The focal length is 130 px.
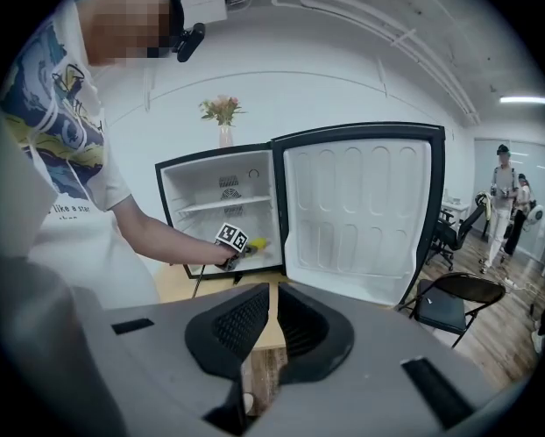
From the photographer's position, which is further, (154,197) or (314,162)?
(154,197)

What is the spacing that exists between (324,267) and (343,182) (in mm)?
245

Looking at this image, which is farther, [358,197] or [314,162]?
[314,162]

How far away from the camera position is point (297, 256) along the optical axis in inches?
16.12

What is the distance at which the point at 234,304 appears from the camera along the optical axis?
0.227 feet

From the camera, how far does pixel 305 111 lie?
2.906ft

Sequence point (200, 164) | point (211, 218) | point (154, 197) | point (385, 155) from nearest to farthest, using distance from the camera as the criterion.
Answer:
point (385, 155), point (200, 164), point (211, 218), point (154, 197)

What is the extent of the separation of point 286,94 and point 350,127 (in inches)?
39.76

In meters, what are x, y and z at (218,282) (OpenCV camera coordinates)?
(-0.216, 0.255, 0.487)

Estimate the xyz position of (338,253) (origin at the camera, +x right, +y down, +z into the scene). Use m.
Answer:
(0.177, 0.093, 0.330)

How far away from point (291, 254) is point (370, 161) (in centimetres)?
31.8

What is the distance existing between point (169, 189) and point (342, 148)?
1.710 ft

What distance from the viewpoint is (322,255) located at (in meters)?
0.361

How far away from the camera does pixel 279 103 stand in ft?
2.792

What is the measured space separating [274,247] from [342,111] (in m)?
1.274

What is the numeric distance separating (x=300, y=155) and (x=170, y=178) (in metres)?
0.429

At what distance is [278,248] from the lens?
50.9cm

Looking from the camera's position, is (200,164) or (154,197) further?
(154,197)

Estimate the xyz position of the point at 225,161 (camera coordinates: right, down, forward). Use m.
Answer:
(-0.164, -0.197, 0.430)

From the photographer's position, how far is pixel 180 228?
1.424 feet

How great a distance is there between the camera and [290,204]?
1.184ft

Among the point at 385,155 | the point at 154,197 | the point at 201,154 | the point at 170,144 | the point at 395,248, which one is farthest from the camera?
the point at 154,197

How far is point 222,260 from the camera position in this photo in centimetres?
41.7
